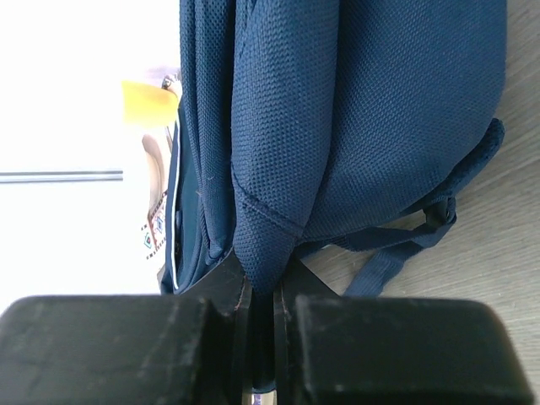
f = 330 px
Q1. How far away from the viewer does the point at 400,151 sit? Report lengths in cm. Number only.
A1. 8.9

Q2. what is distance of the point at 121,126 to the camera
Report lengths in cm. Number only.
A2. 74.1

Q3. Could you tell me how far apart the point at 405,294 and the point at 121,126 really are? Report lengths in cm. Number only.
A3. 69.5

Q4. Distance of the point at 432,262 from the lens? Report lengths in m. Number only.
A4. 0.250

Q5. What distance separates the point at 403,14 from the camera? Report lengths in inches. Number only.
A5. 3.1

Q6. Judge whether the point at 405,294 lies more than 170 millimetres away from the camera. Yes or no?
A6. yes

